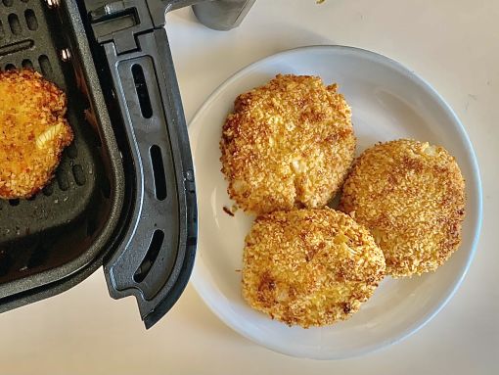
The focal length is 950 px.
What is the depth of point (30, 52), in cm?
57.0
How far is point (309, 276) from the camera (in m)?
0.618
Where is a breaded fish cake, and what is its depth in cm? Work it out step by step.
Location: (309, 266)
Opposite edges: (243, 267), (384, 265)
Apparent size = √((384 - 243)² + (267 - 265)²) = 141 px
Real size ≈ 9.2 cm
Depth = focal length · real size / apparent size = 950 · 9.2 / 141 = 62.0 cm
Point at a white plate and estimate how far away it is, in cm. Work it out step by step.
Location: (374, 122)
Opposite edges: (292, 354), (371, 52)
Apparent size = √((371 - 292)² + (354 - 52)²) = 312 px
Real size ≈ 21.5 cm
Depth = focal length · real size / apparent size = 950 · 21.5 / 312 = 65.5 cm
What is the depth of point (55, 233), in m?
0.573
